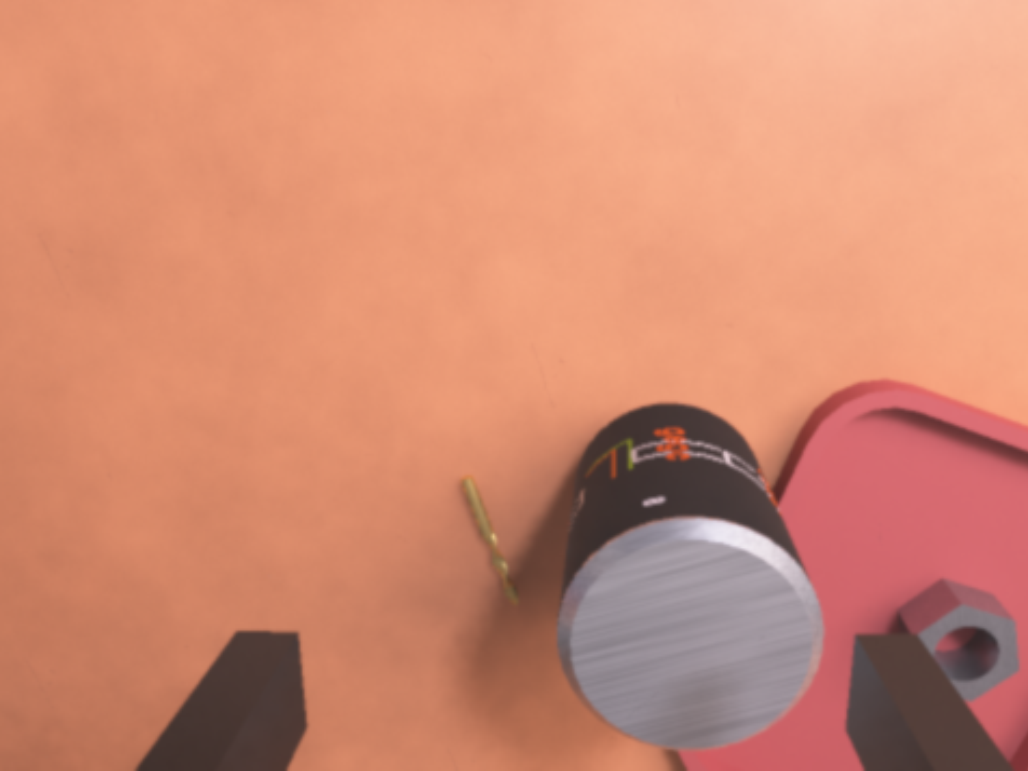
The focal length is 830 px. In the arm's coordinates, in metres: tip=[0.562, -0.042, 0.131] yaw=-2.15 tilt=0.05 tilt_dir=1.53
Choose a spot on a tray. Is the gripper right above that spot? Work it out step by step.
Tray: pixel (972, 521)
Spot straight below the gripper: (596, 407)
Gap right in the picture ~ 0.149 m
Gap up in the picture ~ -0.043 m
Picture right, in the arm's axes = (cos(yaw), sin(yaw)) = (cos(-2.15), sin(-2.15)) = (-0.547, -0.837)
Picture up, in the arm's axes = (-sin(yaw), cos(yaw)) = (0.837, -0.547)
Move = gap right * picture right + gap up * picture up = 0.149 * (-0.547, -0.837) + (-0.043) * (0.837, -0.547) = (-0.117, -0.101) m
Target = tip + move = (0.562, -0.042) + (-0.117, -0.101) = (0.445, -0.143) m
Distance to move = sqrt((-0.117)**2 + (-0.101)**2) = 0.155 m
Lined up (within 0.02 m)? 0.155 >= 0.02, so no
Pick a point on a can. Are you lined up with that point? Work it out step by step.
Can: pixel (683, 586)
Spot straight below the gripper: (596, 407)
Gap right in the picture ~ 0.026 m
Gap up in the picture ~ -0.014 m
Picture right, in the arm's axes = (cos(yaw), sin(yaw)) = (cos(-2.15), sin(-2.15)) = (-0.547, -0.837)
Picture up, in the arm's axes = (-sin(yaw), cos(yaw)) = (0.837, -0.547)
Move = gap right * picture right + gap up * picture up = 0.026 * (-0.547, -0.837) + (-0.014) * (0.837, -0.547) = (-0.026, -0.014) m
Target = tip + move = (0.562, -0.042) + (-0.026, -0.014) = (0.536, -0.056) m
Distance to move = sqrt((-0.026)**2 + (-0.014)**2) = 0.030 m
Lined up (within 0.02 m)? 0.030 >= 0.02, so no
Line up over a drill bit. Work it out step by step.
Drill bit: pixel (489, 534)
Spot straight below the gripper: (596, 407)
Gap right in the picture ~ -0.043 m
Gap up in the picture ~ -0.053 m
Picture right, in the arm's axes = (cos(yaw), sin(yaw)) = (cos(-2.15), sin(-2.15)) = (-0.547, -0.837)
Picture up, in the arm's axes = (-sin(yaw), cos(yaw)) = (0.837, -0.547)
Move = gap right * picture right + gap up * picture up = -0.043 * (-0.547, -0.837) + (-0.053) * (0.837, -0.547) = (-0.021, 0.065) m
Target = tip + move = (0.562, -0.042) + (-0.021, 0.065) = (0.541, 0.023) m
Distance to move = sqrt((-0.021)**2 + 0.065**2) = 0.068 m
Lined up before the move (within 0.02 m)? 0.068 >= 0.02, so no
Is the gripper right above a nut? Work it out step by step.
Nut: pixel (981, 651)
Spot straight below the gripper: (596, 407)
Gap right in the picture ~ 0.156 m
Gap up in the picture ~ -0.096 m
Picture right, in the arm's axes = (cos(yaw), sin(yaw)) = (cos(-2.15), sin(-2.15)) = (-0.547, -0.837)
Picture up, in the arm's axes = (-sin(yaw), cos(yaw)) = (0.837, -0.547)
Move = gap right * picture right + gap up * picture up = 0.156 * (-0.547, -0.837) + (-0.096) * (0.837, -0.547) = (-0.166, -0.078) m
Target = tip + move = (0.562, -0.042) + (-0.166, -0.078) = (0.396, -0.120) m
Distance to move = sqrt((-0.166)**2 + (-0.078)**2) = 0.183 m
Lined up (within 0.02 m)? 0.183 >= 0.02, so no
